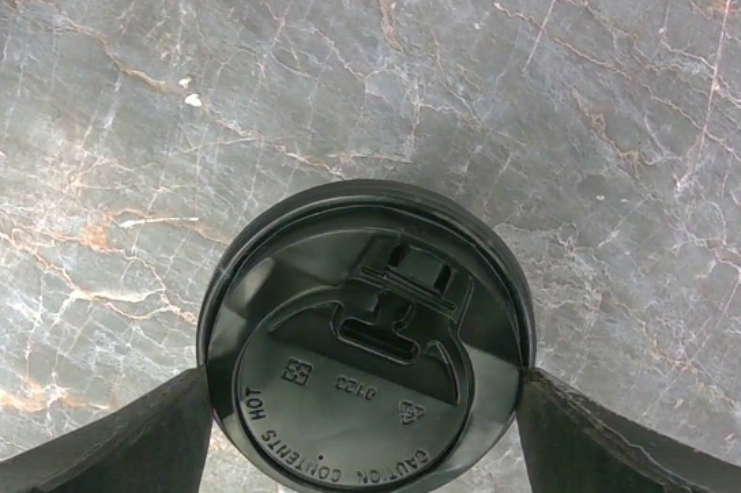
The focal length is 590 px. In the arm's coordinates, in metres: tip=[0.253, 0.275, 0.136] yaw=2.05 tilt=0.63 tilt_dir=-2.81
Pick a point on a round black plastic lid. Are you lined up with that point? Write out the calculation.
Round black plastic lid: pixel (369, 342)
Spot straight below the gripper: (362, 380)
Offset right in the image ≈ 0.001 m
Offset up in the image ≈ 0.012 m
Image right, in the arm's axes = (cos(yaw), sin(yaw)) = (cos(2.05), sin(2.05)) = (-0.461, 0.887)
Image up, in the arm's axes = (-sin(yaw), cos(yaw)) = (-0.887, -0.461)
Move = offset right × image right + offset up × image up = 0.001 × (-0.461, 0.887) + 0.012 × (-0.887, -0.461) = (-0.011, -0.005) m
New position = tip + move = (0.253, 0.275) + (-0.011, -0.005) = (0.242, 0.270) m
Length of the move = √((-0.011)² + (-0.005)²) = 0.012 m
Lined up (within 0.02 m)? 0.012 < 0.02, so yes
